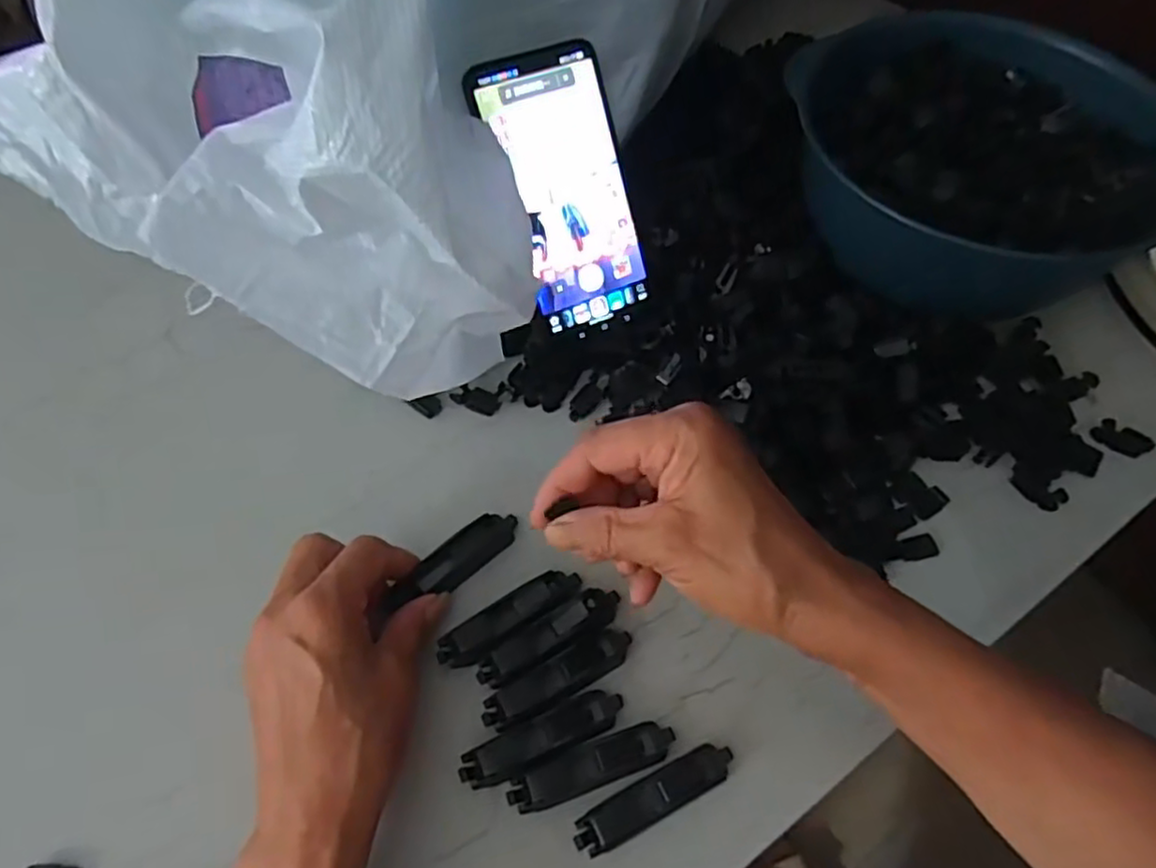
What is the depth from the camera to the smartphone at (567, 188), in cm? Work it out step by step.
Opposite edges: (530, 50), (603, 330)
Physical span across the line of sight ≈ 16.4 cm
Span in pixels = sqrt((603 - 530)^2 + (330 - 50)^2) = 289 px
Focal length ≈ 700 px
Depth = focal length * physical span / span in pixels = 700 * 16.4 / 289 = 39.7 cm
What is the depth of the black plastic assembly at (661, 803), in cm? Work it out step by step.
Opposite edges: (575, 846), (730, 750)
Physical span across the line of sight ≈ 7.8 cm
Span in pixels = sqrt((730 - 575)^2 + (846 - 750)^2) = 182 px
Depth = focal length * physical span / span in pixels = 700 * 7.8 / 182 = 30.0 cm
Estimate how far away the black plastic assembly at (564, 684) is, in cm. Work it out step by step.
Opposite edges: (483, 723), (630, 635)
Physical span across the line of sight ≈ 8.0 cm
Span in pixels = sqrt((630 - 483)^2 + (723 - 635)^2) = 171 px
Depth = focal length * physical span / span in pixels = 700 * 8.0 / 171 = 32.7 cm
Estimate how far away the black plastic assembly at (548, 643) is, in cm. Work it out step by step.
Opposite edges: (477, 675), (618, 595)
Physical span across the line of sight ≈ 7.6 cm
Span in pixels = sqrt((618 - 477)^2 + (675 - 595)^2) = 162 px
Depth = focal length * physical span / span in pixels = 700 * 7.6 / 162 = 32.8 cm
